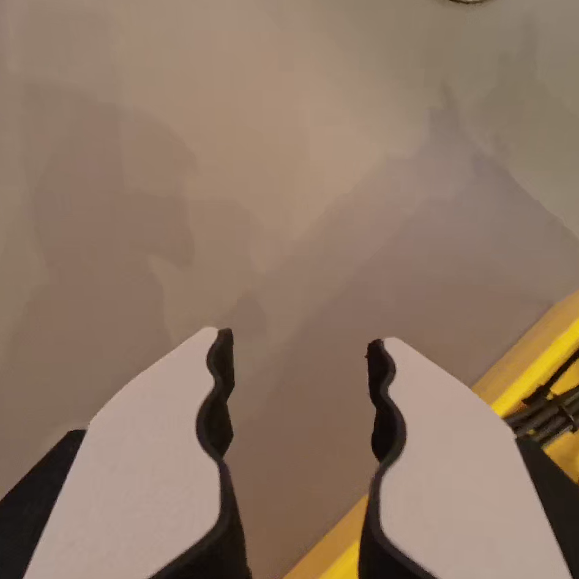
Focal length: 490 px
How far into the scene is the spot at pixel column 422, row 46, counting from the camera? 30.9 centimetres
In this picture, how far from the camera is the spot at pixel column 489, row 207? 28.7 centimetres
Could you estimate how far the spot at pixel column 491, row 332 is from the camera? 27.2 centimetres
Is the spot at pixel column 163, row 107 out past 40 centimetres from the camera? No
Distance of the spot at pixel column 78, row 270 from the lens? 28.9 centimetres
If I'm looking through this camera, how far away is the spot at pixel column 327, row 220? 29.0 centimetres
